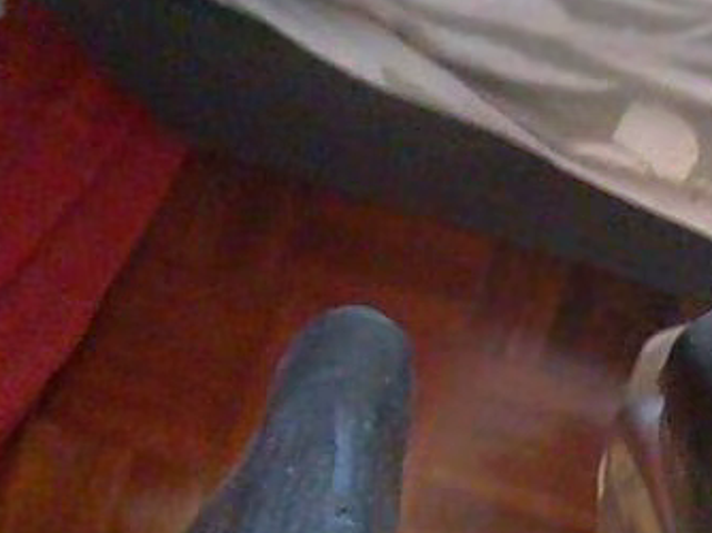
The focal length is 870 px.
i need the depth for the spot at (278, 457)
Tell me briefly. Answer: About 69 mm.
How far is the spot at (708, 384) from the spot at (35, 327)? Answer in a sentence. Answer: I get 483 mm.
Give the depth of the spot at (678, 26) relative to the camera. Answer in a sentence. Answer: The spot at (678, 26) sits about 221 mm away.
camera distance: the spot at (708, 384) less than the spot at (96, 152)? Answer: yes
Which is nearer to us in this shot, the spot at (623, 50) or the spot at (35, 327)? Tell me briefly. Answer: Going with the spot at (623, 50).
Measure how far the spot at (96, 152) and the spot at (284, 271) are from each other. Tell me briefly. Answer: Close to 129 mm.
